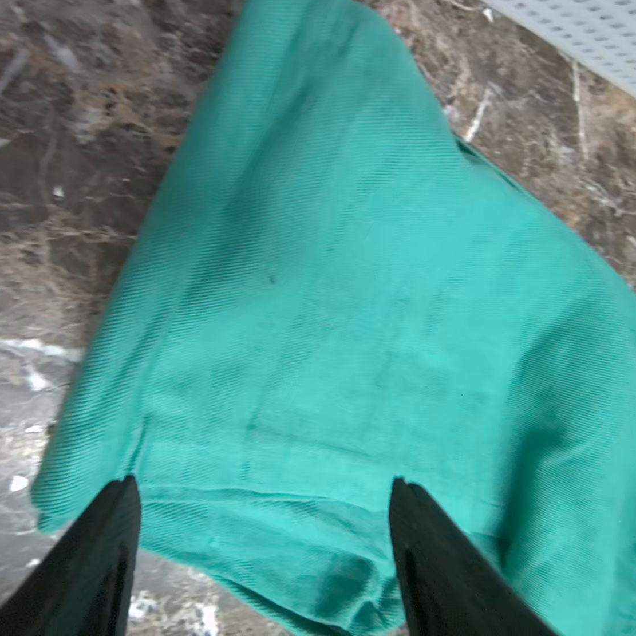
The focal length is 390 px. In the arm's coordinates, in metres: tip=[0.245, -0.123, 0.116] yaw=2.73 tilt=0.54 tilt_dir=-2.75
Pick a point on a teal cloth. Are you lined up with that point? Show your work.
Teal cloth: pixel (364, 322)
Going straight down, the gripper lands at: (208, 398)
Offset right in the picture ≈ 0.070 m
Offset up in the picture ≈ 0.027 m
Picture right, in the arm's axes = (cos(yaw), sin(yaw)) = (cos(2.73), sin(2.73)) = (-0.916, 0.400)
Picture up, in the arm's axes = (-sin(yaw), cos(yaw)) = (-0.400, -0.916)
Move = offset right × picture right + offset up × picture up = 0.070 × (-0.916, 0.400) + 0.027 × (-0.400, -0.916) = (-0.075, 0.003) m
Target = tip + move = (0.245, -0.123) + (-0.075, 0.003) = (0.170, -0.120) m
Length of the move = √((-0.075)² + 0.003²) = 0.075 m
Lined up (within 0.02 m)? 0.075 ≥ 0.02, so no
